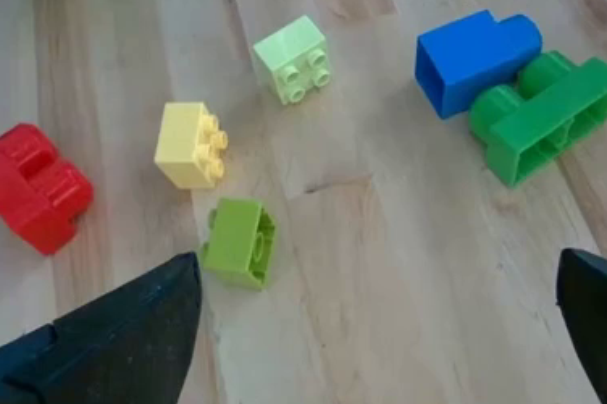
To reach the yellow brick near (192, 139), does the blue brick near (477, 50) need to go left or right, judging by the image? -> left
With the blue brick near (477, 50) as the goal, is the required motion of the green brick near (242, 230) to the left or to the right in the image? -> right
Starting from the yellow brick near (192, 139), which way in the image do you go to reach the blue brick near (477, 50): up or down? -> up
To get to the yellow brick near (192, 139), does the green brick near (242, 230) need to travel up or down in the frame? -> up
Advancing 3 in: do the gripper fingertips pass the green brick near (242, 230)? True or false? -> false
